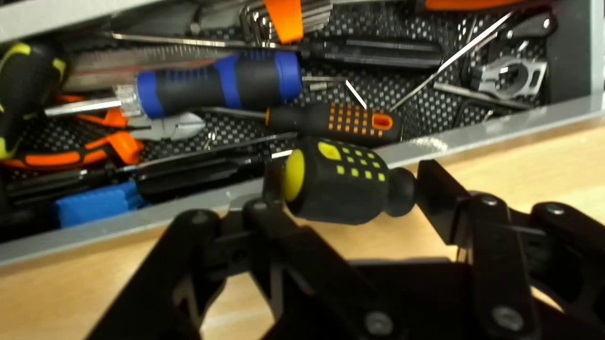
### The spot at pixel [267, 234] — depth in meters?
0.099 meters

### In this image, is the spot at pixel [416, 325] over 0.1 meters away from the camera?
no

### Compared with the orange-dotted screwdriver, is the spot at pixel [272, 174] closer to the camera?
yes

